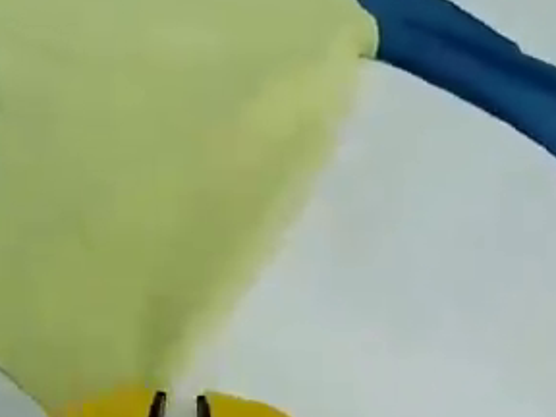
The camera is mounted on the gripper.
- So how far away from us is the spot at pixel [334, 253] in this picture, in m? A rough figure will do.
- about 0.17 m
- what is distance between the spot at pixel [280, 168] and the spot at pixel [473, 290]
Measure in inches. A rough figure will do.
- about 4 in
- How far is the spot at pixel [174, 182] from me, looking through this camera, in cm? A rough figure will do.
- about 17 cm
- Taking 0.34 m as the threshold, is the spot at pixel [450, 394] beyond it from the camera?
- nope
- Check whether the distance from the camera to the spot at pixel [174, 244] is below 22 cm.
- yep
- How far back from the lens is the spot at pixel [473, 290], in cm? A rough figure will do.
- about 17 cm
